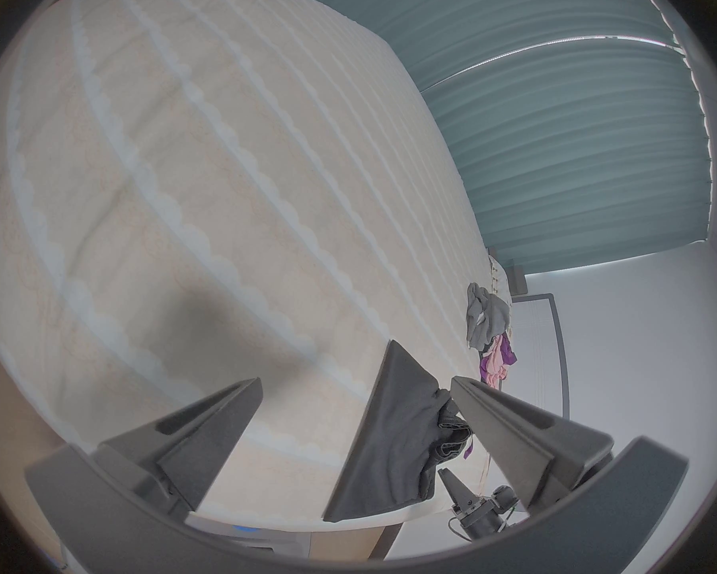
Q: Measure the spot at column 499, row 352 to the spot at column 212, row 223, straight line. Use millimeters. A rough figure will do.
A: 907 mm.
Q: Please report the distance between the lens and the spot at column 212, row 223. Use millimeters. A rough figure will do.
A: 121 mm.
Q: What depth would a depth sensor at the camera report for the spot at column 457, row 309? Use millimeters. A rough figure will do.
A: 509 mm.
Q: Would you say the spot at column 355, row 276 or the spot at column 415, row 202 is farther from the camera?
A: The spot at column 415, row 202.
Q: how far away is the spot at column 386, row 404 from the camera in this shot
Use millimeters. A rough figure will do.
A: 221 mm.
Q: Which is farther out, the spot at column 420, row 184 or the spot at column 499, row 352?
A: The spot at column 499, row 352.
